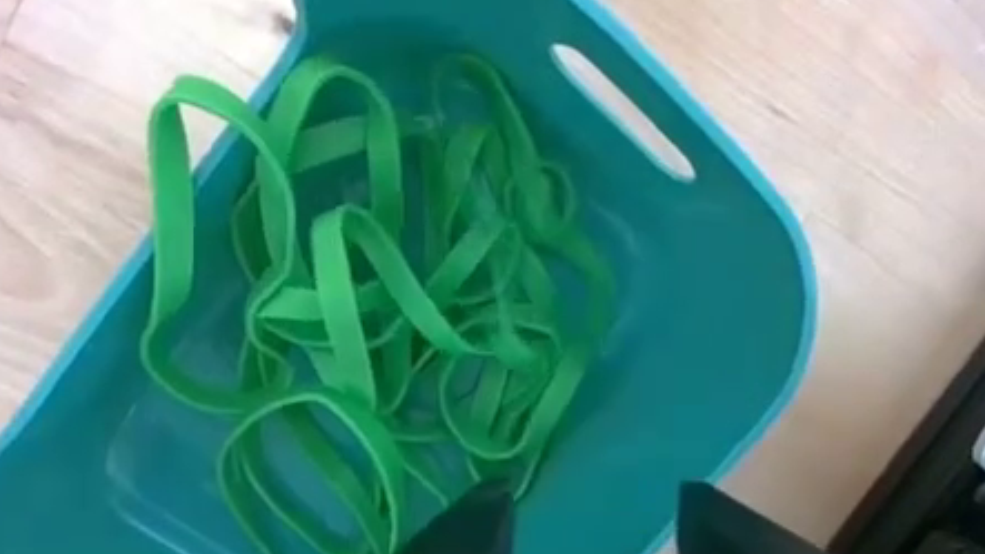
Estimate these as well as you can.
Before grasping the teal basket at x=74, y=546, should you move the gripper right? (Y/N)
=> N
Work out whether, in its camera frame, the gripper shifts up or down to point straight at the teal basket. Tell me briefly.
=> Move down in the image.
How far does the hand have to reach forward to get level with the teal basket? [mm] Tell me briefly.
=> About 35 mm, forward only.
